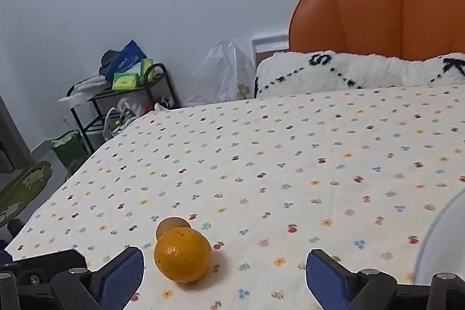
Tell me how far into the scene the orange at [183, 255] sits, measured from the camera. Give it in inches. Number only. 8.7
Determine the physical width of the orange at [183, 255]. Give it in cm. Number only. 4.0
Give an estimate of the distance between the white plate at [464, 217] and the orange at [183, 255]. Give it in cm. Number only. 17.6
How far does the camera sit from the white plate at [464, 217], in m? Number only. 0.169
